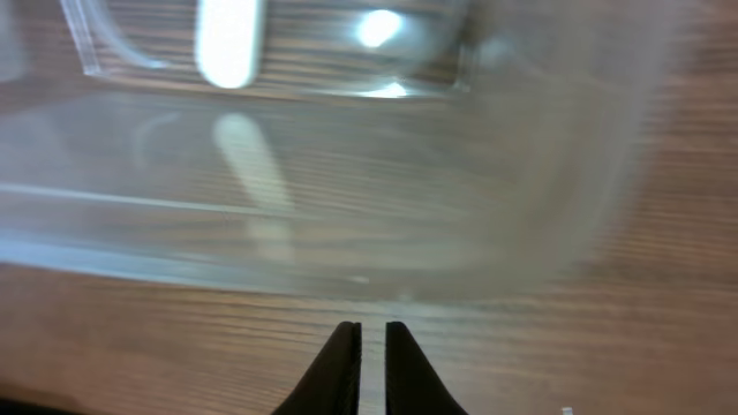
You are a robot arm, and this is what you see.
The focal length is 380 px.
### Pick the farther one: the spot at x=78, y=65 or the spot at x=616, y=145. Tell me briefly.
The spot at x=78, y=65 sits farther back.

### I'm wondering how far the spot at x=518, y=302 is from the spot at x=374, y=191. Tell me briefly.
About 8.6 centimetres.

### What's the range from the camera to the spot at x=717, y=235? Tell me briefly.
About 14.6 centimetres.

